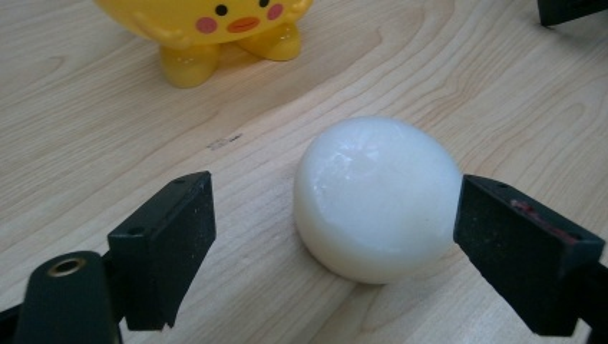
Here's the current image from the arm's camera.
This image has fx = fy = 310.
Estimate how far from the lens the spot at (243, 30) is. Report lengths in centimeters. No need to be exact. Return JSON.
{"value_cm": 16}
Work out how far the spot at (316, 177) is from the camera's viewpoint. Report lengths in centimeters. No need to be exact. Return JSON.
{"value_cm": 11}
Hey, which is nearer the camera, the spot at (267, 263) or the spot at (99, 106)? Return JSON.
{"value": "spot at (267, 263)"}
What's the camera's distance to the spot at (109, 129)? Report lengths in centimeters. No need to be exact. Return JSON.
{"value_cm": 16}
What's the camera's distance to the spot at (357, 230)? Report lengths in centimeters. No need to be exact. Return JSON.
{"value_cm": 11}
Estimate how far from the lens the spot at (393, 45) is. Report lengths in centimeters. No need to be exact. Return JSON.
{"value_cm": 22}
